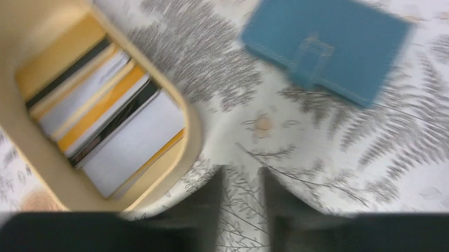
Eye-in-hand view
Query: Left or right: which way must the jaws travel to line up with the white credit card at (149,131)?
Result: Left.
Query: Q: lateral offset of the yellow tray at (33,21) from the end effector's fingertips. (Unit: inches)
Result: Left by 6.9 inches.
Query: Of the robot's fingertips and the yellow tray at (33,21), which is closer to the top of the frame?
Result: The yellow tray at (33,21).
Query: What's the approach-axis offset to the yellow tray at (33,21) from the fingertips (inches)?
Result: Approx. 5.0 inches.
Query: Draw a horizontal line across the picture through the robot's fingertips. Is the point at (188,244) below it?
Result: Yes.
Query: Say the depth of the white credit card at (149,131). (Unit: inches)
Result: Approx. 7.3 inches.
